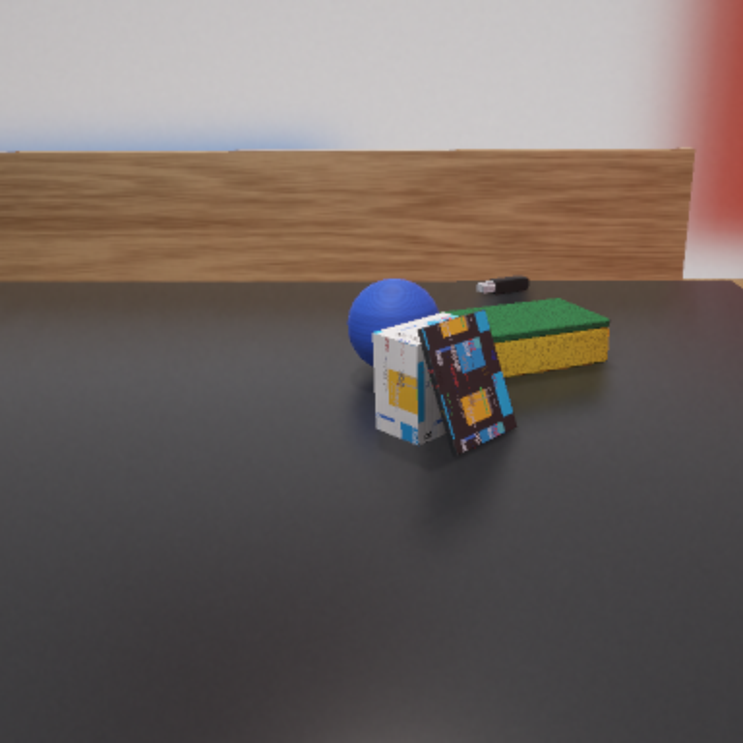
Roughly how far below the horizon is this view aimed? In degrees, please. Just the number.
19

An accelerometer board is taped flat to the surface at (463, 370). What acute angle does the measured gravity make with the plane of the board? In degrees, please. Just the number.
21

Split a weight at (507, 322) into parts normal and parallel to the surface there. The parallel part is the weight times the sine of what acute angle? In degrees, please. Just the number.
0

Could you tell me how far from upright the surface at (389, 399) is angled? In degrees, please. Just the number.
0

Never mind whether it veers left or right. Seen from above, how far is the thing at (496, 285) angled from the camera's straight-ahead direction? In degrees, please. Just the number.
67

